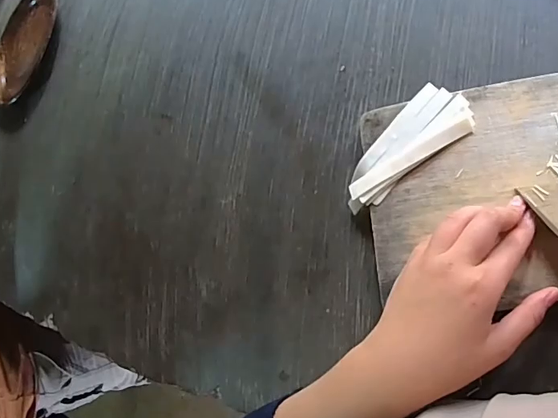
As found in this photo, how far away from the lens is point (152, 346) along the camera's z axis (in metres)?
0.468

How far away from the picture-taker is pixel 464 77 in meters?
0.345

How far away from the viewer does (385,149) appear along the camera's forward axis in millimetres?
351

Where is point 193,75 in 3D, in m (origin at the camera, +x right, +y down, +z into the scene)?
(-0.091, -0.128, 0.474)

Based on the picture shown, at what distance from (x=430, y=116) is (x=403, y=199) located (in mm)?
63

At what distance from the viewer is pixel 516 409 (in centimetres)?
23.9

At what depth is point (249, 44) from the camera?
0.444 meters

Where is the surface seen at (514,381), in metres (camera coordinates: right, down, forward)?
(0.156, 0.125, 0.301)

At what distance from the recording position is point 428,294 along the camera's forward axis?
266mm

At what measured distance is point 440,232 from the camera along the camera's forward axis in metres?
0.291

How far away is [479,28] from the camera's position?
13.54 inches

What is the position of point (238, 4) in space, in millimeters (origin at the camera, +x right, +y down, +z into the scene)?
(-51, -197, 460)

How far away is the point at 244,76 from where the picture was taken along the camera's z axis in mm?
443
